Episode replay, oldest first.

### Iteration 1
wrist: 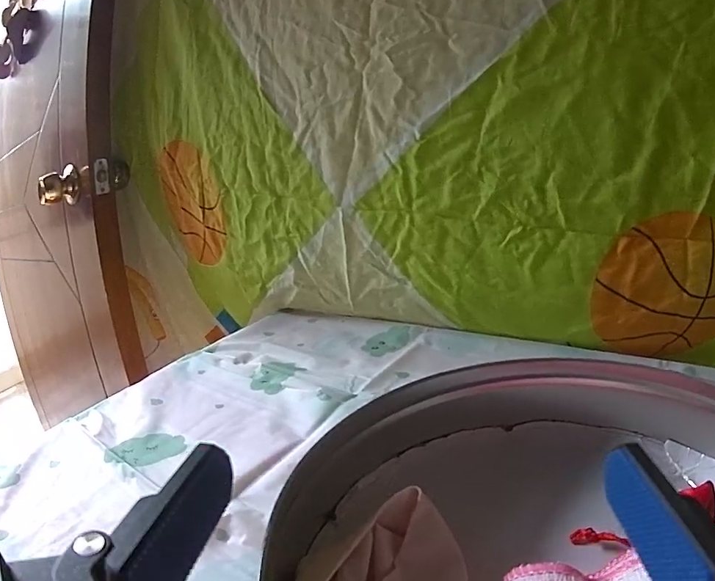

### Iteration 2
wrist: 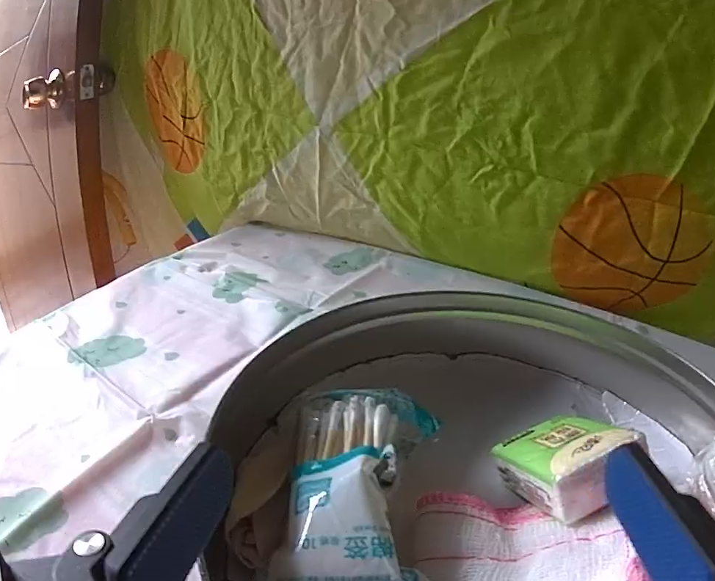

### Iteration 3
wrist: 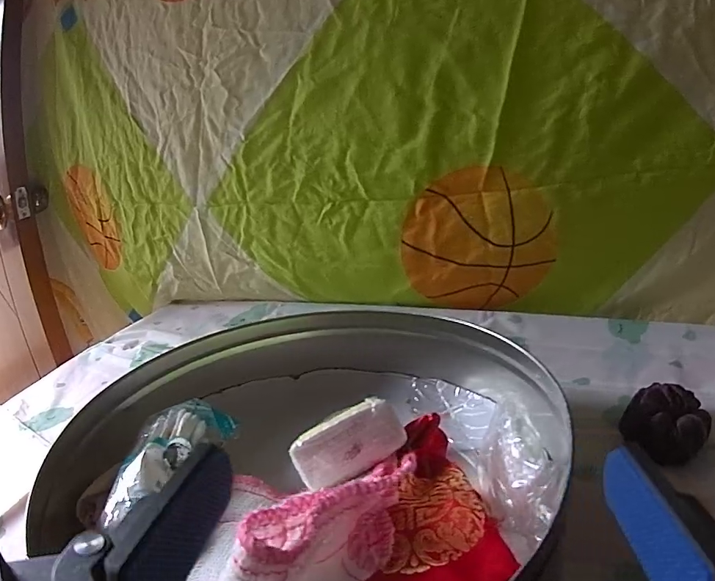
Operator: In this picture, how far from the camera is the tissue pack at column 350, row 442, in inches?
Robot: about 7.4 in
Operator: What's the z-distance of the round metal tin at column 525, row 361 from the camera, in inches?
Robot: about 8.8 in
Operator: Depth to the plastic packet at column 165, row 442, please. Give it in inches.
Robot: about 8.1 in
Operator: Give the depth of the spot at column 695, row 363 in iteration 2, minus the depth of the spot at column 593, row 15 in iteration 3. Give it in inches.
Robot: 1.8 in
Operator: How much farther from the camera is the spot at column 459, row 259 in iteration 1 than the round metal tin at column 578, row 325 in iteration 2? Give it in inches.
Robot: 5.7 in
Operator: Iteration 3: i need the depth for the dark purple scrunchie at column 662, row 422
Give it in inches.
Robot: about 8.0 in
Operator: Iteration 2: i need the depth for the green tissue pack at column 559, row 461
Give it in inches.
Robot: about 6.2 in
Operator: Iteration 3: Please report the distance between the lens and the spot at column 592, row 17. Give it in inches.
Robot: about 10.8 in
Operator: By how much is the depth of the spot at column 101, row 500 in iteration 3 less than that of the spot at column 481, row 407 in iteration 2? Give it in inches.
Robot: 3.1 in
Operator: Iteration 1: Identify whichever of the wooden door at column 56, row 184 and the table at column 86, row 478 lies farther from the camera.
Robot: the wooden door
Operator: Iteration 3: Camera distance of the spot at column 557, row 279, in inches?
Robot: about 15.3 in
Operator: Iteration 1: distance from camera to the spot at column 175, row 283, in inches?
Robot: about 26.6 in
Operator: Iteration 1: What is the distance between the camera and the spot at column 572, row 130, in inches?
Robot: about 12.4 in
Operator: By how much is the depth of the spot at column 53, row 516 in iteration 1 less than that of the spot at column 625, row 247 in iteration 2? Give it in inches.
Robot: 4.7 in
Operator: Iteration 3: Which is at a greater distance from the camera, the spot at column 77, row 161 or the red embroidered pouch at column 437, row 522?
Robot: the spot at column 77, row 161
